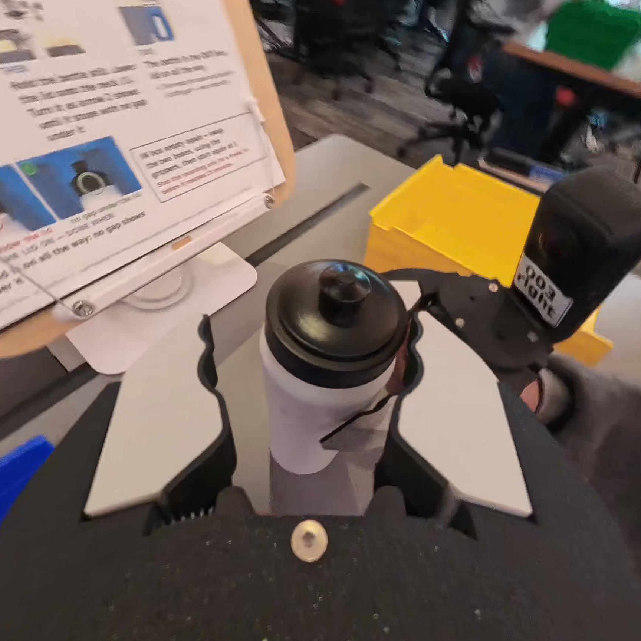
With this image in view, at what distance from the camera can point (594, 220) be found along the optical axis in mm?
127

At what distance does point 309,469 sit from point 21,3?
0.359 meters

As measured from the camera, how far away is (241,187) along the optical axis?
29.7 cm

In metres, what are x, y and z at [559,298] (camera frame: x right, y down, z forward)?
(0.127, -0.011, 0.163)

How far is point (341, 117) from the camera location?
234.8cm

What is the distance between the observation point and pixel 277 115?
1.055ft

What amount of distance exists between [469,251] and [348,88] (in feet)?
9.520

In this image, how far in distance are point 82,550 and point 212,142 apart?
0.304m

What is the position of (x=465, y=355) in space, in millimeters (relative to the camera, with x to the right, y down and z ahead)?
(47, 12, 97)

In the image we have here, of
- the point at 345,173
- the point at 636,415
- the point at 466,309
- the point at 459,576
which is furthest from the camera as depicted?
the point at 345,173

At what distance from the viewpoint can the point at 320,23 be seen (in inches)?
97.96

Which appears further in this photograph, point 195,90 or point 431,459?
point 195,90

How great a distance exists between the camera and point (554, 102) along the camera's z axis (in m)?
1.544

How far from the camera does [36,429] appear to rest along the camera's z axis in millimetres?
274

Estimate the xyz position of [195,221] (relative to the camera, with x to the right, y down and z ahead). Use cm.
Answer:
(-11.2, -8.8, 26.9)

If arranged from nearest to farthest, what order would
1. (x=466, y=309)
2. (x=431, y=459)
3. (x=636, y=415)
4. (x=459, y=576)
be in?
1. (x=459, y=576)
2. (x=431, y=459)
3. (x=466, y=309)
4. (x=636, y=415)

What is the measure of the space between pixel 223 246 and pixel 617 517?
0.537 meters

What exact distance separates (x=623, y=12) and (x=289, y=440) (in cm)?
174.0

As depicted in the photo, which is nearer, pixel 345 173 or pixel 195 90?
pixel 195 90

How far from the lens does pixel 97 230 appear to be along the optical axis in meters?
0.218

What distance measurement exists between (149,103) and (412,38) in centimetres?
500.7

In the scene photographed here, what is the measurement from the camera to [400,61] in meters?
3.299

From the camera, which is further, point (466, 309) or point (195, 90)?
point (195, 90)
